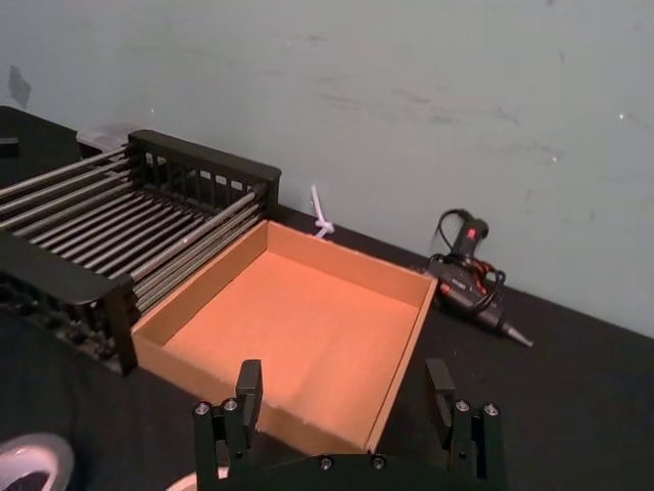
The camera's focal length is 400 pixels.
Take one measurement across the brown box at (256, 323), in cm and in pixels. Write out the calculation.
Actual size ≈ 19.9 cm
Opposite edges: (174, 292), (402, 378)
Size in pixels = √((402 - 174)² + (378 - 292)²) = 244 px
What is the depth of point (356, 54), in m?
0.438
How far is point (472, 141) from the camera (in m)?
0.426
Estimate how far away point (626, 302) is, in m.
0.432
